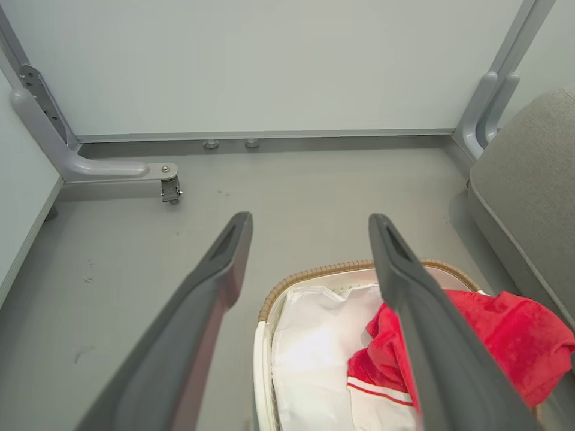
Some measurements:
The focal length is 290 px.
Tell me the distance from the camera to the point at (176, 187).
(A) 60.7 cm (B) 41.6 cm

A

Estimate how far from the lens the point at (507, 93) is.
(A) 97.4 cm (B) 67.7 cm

B

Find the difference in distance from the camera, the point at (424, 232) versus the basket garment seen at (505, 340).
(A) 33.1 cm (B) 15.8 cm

A

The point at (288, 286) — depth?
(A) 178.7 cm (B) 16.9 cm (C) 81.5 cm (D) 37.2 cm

D

